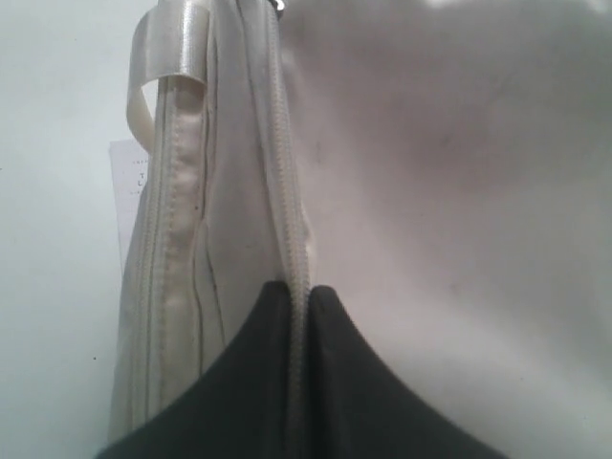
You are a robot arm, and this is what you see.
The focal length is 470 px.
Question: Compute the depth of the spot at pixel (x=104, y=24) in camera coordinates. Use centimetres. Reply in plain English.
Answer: The distance from the camera to the spot at pixel (x=104, y=24) is 37.0 cm.

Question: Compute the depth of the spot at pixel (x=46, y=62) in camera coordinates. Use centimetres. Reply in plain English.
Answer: The distance from the camera to the spot at pixel (x=46, y=62) is 35.6 cm.

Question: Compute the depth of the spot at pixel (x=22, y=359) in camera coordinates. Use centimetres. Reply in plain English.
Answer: The distance from the camera to the spot at pixel (x=22, y=359) is 28.8 cm.

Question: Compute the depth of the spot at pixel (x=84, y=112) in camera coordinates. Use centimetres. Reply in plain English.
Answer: The distance from the camera to the spot at pixel (x=84, y=112) is 34.6 cm.

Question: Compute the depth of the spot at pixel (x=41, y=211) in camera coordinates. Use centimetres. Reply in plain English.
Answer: The distance from the camera to the spot at pixel (x=41, y=211) is 32.1 cm.

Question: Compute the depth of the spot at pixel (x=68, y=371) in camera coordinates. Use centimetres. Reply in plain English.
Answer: The distance from the camera to the spot at pixel (x=68, y=371) is 28.8 cm.

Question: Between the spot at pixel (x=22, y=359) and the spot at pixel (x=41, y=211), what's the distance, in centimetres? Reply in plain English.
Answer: The actual distance between the spot at pixel (x=22, y=359) and the spot at pixel (x=41, y=211) is close to 9.5 cm.

